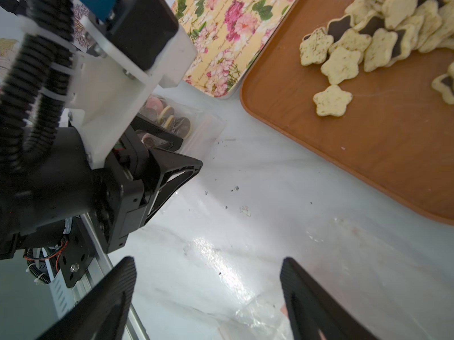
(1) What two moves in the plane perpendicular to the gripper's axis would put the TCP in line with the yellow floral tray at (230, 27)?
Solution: right by 2.9 cm; up by 12.8 cm
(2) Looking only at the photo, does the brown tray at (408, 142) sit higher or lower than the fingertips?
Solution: higher
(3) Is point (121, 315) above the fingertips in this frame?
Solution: no
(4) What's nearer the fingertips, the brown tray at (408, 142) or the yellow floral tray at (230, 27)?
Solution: brown tray
